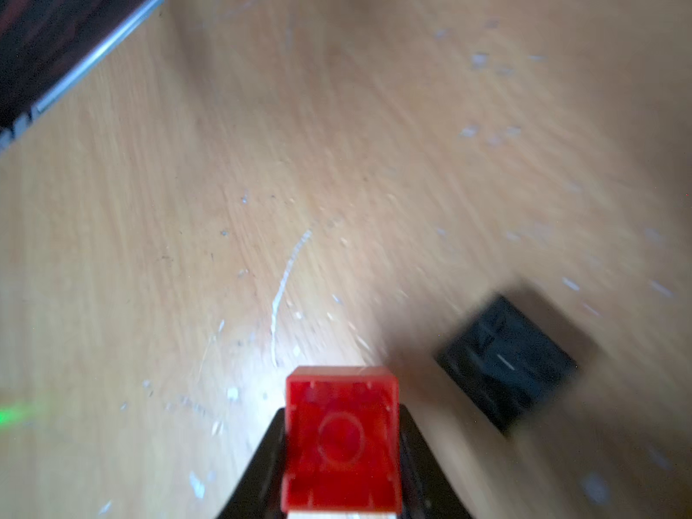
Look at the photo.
- i need the depth for the point at 441,457
Tell me briefly.
- Maybe 113 mm.
- What depth does the camera see the point at 33,58 at? Answer in a sentence.
- It's roughly 267 mm from the lens.
- Compute the depth of the point at 295,269 in camera coordinates. Tell me briefly.
- 145 mm.
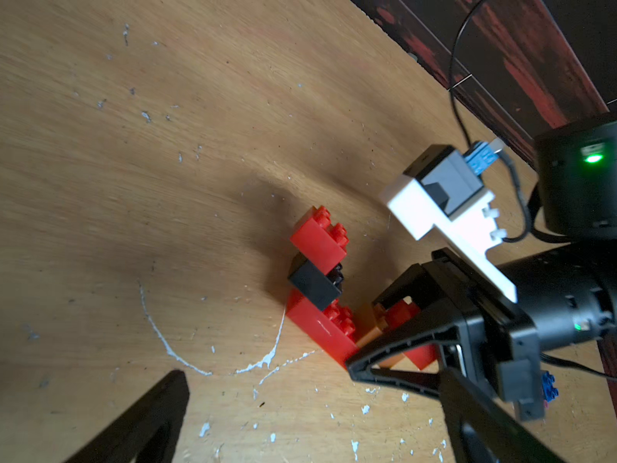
- i need the depth for the point at 459,33
Tell me briefly.
- Maybe 402 mm.
- What depth does the camera see the point at 169,297 at? Answer in a sentence.
- It's roughly 163 mm from the lens.
- Compute the depth of the point at 462,317 in camera coordinates. Tell me briefly.
- 151 mm.
